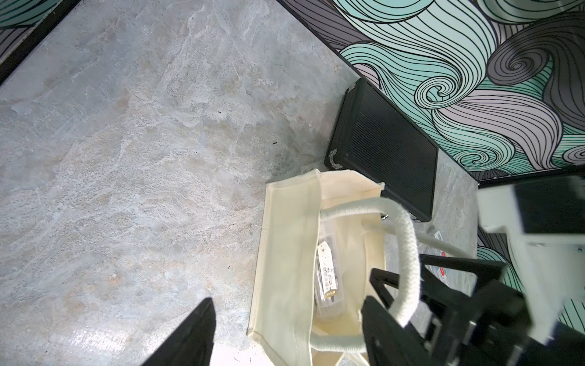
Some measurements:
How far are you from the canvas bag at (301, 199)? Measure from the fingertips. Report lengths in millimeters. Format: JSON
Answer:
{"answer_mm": 182}
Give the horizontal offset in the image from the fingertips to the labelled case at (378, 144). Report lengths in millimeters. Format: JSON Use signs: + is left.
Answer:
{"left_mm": -201}
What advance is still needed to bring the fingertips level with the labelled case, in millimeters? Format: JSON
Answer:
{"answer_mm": 385}
